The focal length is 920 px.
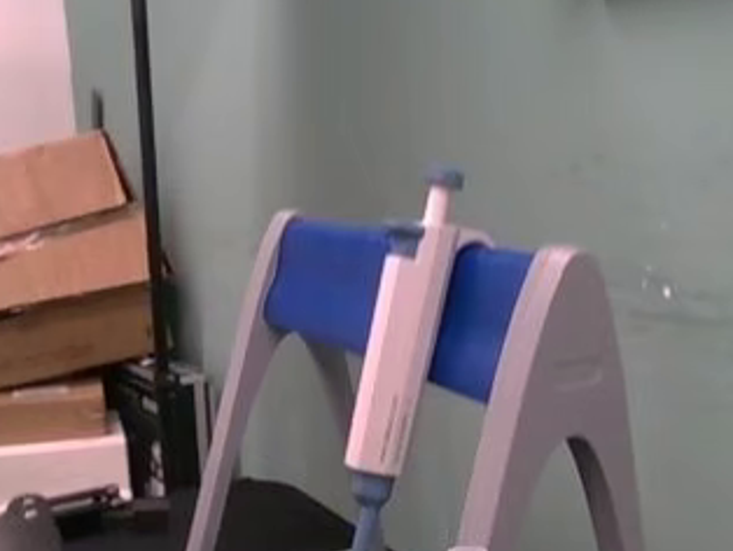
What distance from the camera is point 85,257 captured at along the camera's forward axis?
175.1cm

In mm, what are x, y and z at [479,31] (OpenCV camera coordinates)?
(121, -255, 1011)

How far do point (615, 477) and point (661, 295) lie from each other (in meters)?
0.44

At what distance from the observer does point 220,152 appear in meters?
1.67

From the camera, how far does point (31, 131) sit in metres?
2.42

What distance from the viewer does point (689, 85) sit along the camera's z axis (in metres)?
0.78

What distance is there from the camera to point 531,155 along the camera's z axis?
37.32 inches

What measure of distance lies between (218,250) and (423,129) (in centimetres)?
69.4

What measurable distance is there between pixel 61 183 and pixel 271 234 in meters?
1.25

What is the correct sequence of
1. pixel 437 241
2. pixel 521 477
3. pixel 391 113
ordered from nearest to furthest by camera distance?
pixel 521 477 < pixel 437 241 < pixel 391 113

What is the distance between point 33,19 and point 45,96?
0.598 ft

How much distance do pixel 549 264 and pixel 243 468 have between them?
144.9 centimetres

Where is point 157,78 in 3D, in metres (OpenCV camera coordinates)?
(-0.413, -0.386, 1.914)

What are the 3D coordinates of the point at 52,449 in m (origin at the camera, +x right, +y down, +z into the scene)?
(-0.562, 0.313, 1.643)

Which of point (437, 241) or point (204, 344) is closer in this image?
point (437, 241)

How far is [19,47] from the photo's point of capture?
239.2 cm

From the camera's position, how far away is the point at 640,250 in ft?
2.71

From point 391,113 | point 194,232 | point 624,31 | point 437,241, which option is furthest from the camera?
point 194,232

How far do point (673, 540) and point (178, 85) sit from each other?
1.33 m

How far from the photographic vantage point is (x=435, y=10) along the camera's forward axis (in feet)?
3.55

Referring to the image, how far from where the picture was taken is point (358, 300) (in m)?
0.52

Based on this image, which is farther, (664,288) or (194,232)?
(194,232)

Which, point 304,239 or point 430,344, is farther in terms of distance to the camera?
point 304,239
